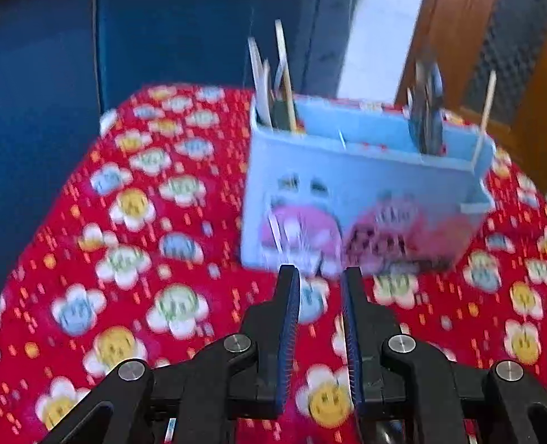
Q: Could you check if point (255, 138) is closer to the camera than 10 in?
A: yes
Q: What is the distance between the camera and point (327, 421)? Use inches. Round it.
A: 7 in
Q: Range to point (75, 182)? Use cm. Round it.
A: 30 cm
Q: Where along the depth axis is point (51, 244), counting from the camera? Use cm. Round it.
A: 24 cm
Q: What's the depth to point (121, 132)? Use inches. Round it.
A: 15 in
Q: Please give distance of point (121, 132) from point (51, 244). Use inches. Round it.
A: 7 in
